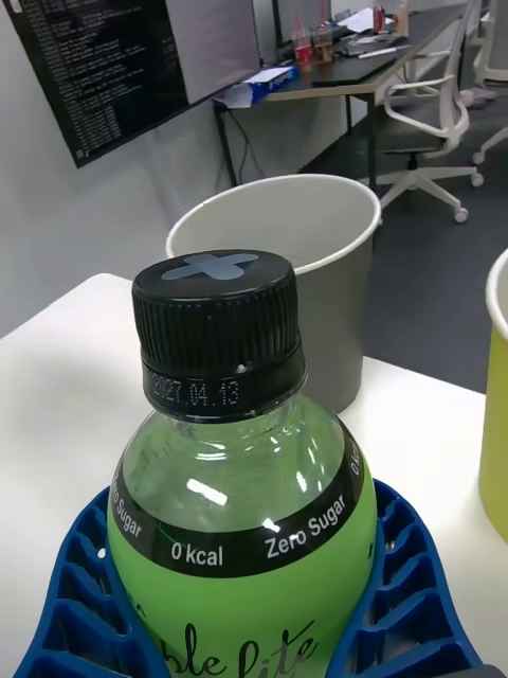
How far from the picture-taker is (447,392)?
486 mm

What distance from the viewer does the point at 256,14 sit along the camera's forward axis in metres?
2.142

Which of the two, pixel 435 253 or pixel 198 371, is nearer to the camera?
pixel 198 371

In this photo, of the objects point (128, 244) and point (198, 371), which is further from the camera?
point (128, 244)

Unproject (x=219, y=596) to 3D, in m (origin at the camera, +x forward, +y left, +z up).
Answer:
(0.089, 0.007, -0.055)

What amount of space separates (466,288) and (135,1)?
5.131 feet

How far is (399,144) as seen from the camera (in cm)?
197.0

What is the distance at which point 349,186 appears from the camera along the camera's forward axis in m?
0.430

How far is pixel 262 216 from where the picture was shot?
499mm

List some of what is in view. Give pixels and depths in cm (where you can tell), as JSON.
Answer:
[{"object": "plastic bottle", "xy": [237, 510], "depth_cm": 9.2}, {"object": "gray bin", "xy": [307, 266]}]

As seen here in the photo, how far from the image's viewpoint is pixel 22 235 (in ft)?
5.059

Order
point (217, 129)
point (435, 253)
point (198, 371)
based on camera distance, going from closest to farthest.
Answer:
point (198, 371) → point (435, 253) → point (217, 129)

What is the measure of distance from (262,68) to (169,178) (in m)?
0.705

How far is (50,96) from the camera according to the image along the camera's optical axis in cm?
117.8

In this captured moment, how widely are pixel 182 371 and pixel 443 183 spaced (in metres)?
2.753

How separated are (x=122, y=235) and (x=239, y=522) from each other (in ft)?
6.461

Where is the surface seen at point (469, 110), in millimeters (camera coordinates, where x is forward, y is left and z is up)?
(3061, -1633, 1727)

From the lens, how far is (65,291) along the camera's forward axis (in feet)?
5.710
